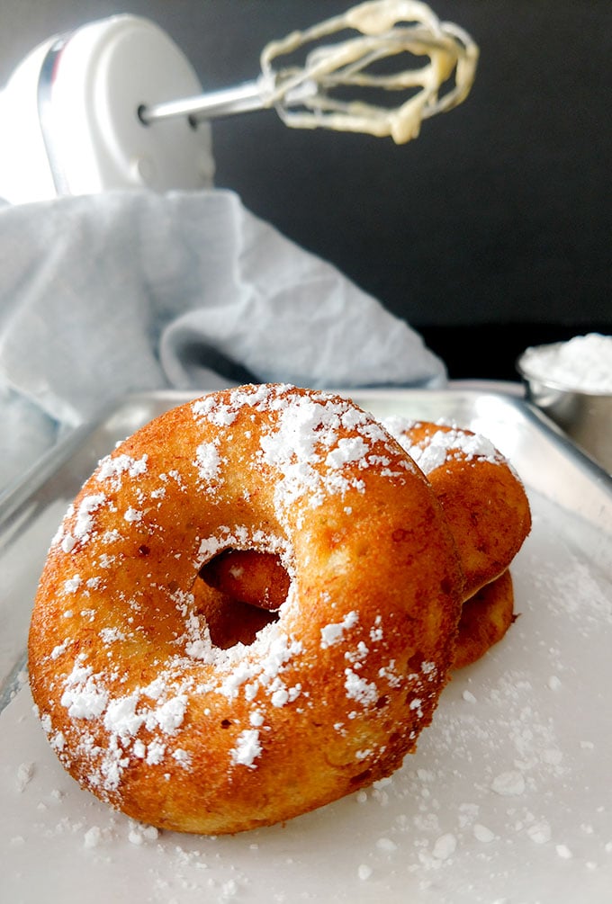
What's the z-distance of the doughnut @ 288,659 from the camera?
The camera is 197 mm from the doughnut @ 288,659.
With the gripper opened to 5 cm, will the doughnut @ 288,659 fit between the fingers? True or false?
false
